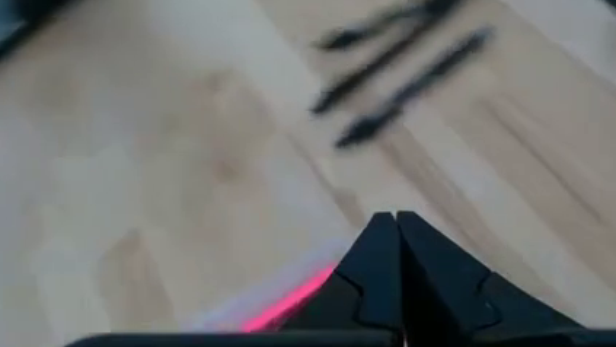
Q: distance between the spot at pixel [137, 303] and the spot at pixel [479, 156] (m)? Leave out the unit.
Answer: 0.262
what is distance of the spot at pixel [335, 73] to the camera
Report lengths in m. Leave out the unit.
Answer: 0.356
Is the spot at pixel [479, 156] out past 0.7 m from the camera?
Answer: nope
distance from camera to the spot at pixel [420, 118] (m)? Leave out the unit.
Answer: 0.319
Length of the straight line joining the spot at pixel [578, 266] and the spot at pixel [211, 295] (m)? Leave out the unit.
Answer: 0.234
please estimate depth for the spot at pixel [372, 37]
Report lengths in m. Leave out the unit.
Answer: 0.354
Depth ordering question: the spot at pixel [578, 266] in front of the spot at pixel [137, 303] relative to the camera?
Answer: yep
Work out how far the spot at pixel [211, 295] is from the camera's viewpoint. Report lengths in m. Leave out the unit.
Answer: 0.335
